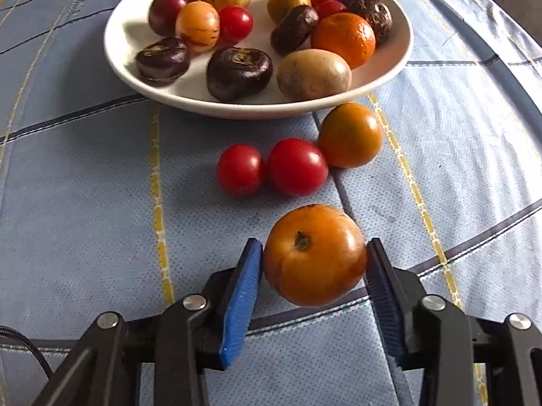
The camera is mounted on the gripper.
Question: Tell me the width of the red tomato near <297, 165> in the real world.
[A] 11 in
[B] 5 in
[C] 2 in
[D] 1 in
Answer: [D] 1 in

Question: What's the depth of the white plate near <127, 32> in this frame?
[A] 2 in
[B] 7 in
[C] 5 in
[D] 3 in
Answer: [B] 7 in

